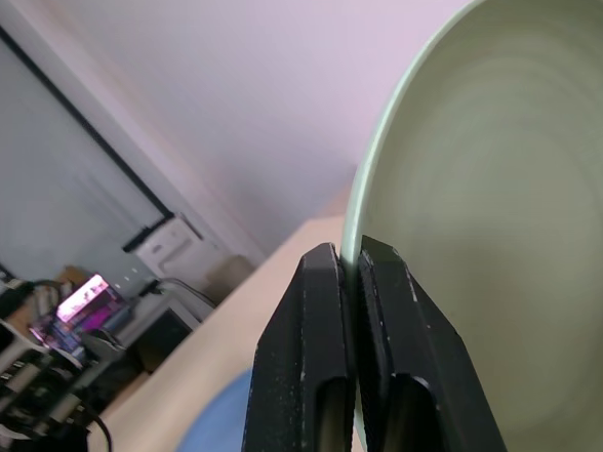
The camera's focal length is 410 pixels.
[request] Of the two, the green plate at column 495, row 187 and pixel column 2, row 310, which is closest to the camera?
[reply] green plate at column 495, row 187
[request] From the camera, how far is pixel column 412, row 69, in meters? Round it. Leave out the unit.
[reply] 0.09
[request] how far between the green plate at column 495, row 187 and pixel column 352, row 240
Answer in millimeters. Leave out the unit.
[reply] 82
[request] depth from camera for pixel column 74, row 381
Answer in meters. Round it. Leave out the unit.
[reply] 0.29
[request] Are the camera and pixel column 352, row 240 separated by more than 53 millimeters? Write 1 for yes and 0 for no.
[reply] 1
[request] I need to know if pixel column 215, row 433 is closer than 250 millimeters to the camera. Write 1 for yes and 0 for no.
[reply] 0
